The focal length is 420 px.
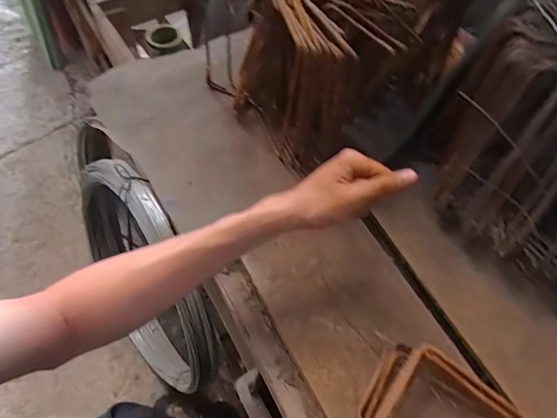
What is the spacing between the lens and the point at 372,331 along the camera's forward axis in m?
0.460

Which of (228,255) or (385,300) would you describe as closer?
(228,255)

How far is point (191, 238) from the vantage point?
39.0 cm

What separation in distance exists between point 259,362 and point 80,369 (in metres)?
1.146

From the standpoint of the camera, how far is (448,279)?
1.686 feet

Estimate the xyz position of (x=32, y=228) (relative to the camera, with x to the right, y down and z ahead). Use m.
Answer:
(-1.015, 0.080, 1.729)

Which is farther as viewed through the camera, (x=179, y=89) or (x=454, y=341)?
(x=179, y=89)

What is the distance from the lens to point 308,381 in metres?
0.435

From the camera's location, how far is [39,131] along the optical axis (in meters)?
2.004

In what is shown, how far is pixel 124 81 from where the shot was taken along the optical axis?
635 millimetres

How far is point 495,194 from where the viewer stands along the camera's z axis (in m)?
0.479

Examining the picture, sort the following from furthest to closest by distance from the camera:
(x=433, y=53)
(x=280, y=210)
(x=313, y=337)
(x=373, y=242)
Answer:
(x=433, y=53) > (x=373, y=242) > (x=313, y=337) > (x=280, y=210)

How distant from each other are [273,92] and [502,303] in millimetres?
401

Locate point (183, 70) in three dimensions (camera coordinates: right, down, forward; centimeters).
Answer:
(-14.9, -21.5, 65.1)

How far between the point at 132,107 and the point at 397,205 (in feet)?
1.341

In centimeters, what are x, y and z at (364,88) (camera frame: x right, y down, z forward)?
(10.1, -14.1, 49.2)

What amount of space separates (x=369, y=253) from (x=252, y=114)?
0.260 m

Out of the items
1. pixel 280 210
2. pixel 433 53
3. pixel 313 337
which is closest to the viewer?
pixel 280 210

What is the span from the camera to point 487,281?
0.508 meters

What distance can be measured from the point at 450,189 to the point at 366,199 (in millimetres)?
188

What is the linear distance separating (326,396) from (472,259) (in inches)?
9.77

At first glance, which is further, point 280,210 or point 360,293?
point 360,293

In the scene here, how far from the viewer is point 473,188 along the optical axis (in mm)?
498
